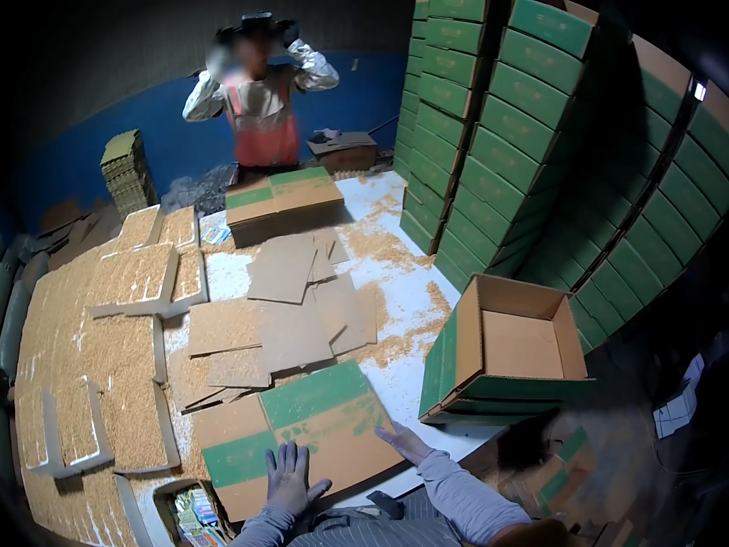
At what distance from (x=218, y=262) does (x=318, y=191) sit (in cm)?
45.3

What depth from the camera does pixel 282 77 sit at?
35.37 inches

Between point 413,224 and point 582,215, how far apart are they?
0.591m

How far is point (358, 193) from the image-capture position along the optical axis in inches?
48.09

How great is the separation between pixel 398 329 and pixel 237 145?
36.49 inches

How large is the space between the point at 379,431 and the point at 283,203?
0.789m

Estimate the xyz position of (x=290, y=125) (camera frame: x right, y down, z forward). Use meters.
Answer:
(-0.307, -0.607, 1.008)

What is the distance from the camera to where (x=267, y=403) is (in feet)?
1.819

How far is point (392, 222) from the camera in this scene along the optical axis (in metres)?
1.115

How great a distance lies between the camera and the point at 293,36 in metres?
0.707

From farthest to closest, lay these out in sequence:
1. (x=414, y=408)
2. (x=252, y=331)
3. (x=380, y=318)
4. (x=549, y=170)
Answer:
(x=380, y=318)
(x=252, y=331)
(x=414, y=408)
(x=549, y=170)

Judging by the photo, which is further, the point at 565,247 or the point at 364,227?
the point at 364,227

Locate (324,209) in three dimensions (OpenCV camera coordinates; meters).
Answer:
(-0.149, -0.236, 1.007)

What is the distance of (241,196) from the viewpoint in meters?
0.977

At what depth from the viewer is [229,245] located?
0.977 meters

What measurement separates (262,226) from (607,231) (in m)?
1.100

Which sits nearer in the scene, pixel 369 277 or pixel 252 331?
pixel 252 331

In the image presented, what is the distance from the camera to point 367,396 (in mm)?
588

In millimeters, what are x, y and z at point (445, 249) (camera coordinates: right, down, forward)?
(264, -77, 890)

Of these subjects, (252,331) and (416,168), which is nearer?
(252,331)

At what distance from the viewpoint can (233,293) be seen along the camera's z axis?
2.788 ft

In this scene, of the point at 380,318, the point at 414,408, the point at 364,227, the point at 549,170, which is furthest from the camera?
the point at 364,227

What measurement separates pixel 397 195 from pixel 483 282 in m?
0.837
